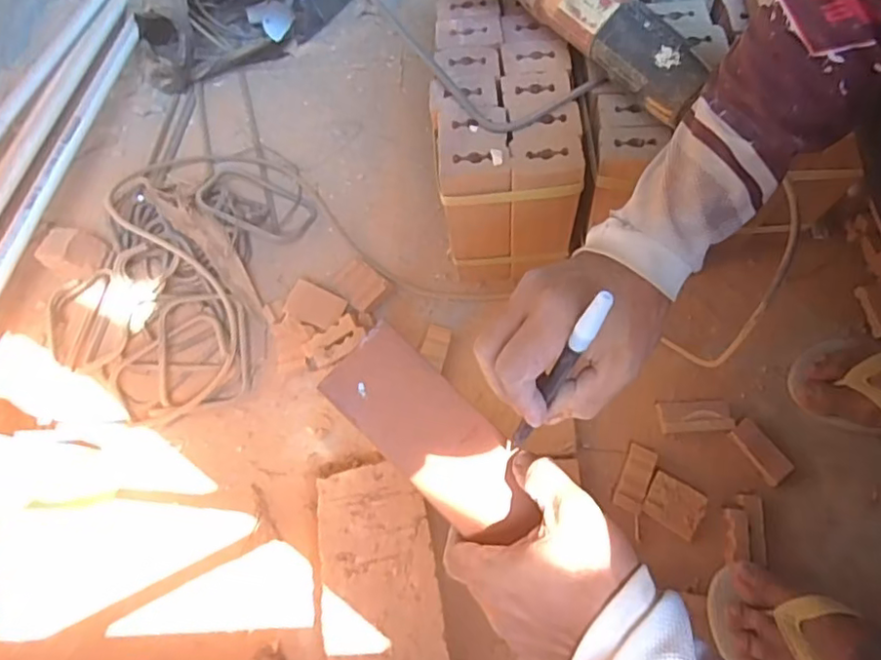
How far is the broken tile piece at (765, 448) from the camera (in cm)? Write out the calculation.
Opposite edges: (734, 425), (785, 479)
Physical span: about 7.7 cm
Span in the image = sqrt((785 - 734)^2 + (479 - 425)^2) = 74 px
Focal length: about 580 px
Depth = focal length * physical span / span in the image = 580 * 7.7 / 74 = 60.4 cm
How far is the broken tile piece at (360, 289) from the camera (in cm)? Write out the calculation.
Opposite edges: (341, 268), (378, 302)
Physical span: about 6.0 cm
Span in the image = sqrt((378 - 341)^2 + (302 - 268)^2) = 50 px
Depth = focal length * physical span / span in the image = 580 * 6.0 / 50 = 69.6 cm
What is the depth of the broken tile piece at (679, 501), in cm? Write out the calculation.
Opposite edges: (647, 491), (701, 522)
Physical span: about 6.2 cm
Span in the image = sqrt((701 - 647)^2 + (522 - 491)^2) = 62 px
Depth = focal length * physical span / span in the image = 580 * 6.2 / 62 = 58.0 cm
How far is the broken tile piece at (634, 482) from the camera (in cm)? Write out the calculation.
Opposite edges: (645, 447), (624, 511)
Physical span: about 6.9 cm
Span in the image = sqrt((645 - 624)^2 + (511 - 447)^2) = 67 px
Depth = focal length * physical span / span in the image = 580 * 6.9 / 67 = 59.7 cm
